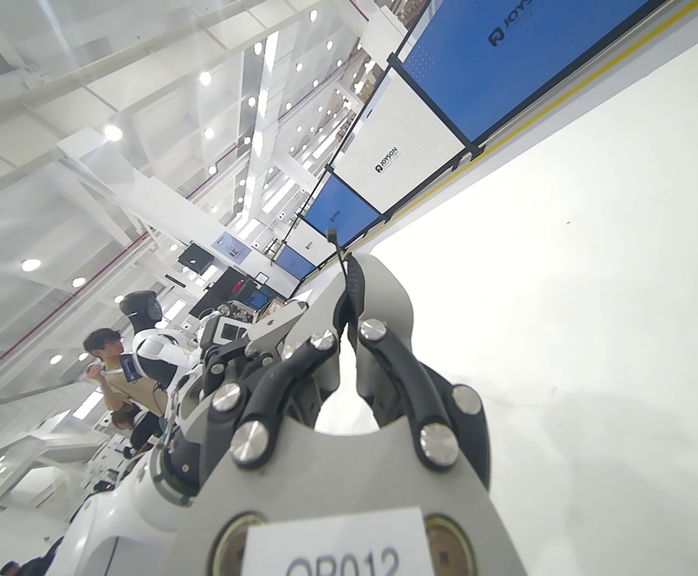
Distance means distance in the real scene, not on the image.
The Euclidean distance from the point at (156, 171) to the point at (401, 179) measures 5.95 m.
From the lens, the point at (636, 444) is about 0.13 m away.
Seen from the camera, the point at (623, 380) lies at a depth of 0.15 m.
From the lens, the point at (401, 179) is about 2.80 m away.
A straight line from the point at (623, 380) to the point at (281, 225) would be 7.32 m long.
